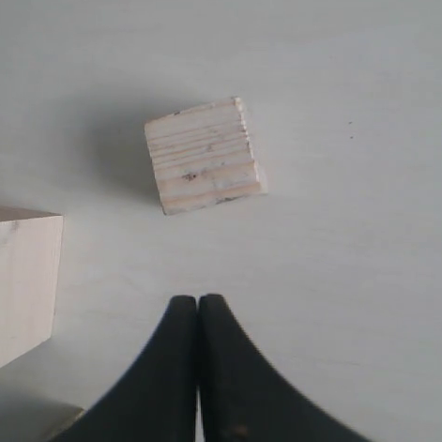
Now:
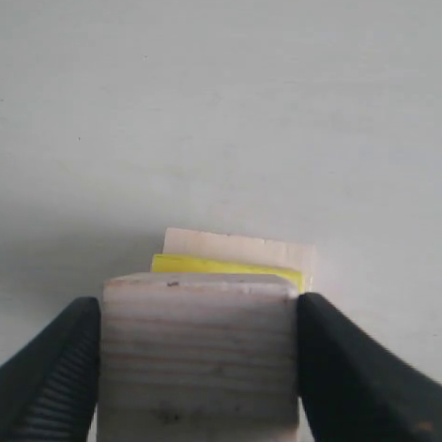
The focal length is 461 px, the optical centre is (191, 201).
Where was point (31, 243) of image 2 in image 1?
out of view
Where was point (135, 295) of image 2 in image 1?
moved
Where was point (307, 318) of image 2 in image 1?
on the gripper
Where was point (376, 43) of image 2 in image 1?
out of view
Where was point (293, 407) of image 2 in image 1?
on the gripper
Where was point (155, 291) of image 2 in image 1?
moved
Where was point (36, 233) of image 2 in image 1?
out of view
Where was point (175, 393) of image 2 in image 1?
on the gripper
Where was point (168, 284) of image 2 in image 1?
moved
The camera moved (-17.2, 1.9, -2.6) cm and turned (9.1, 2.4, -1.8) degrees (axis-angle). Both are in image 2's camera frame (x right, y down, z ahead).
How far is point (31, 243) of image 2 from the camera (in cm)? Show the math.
In image 1: out of view, so can't triangulate
Depth ≈ 35.2 cm
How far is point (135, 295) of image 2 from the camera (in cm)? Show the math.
In image 1: it moved, so can't triangulate
Depth ≈ 10.7 cm
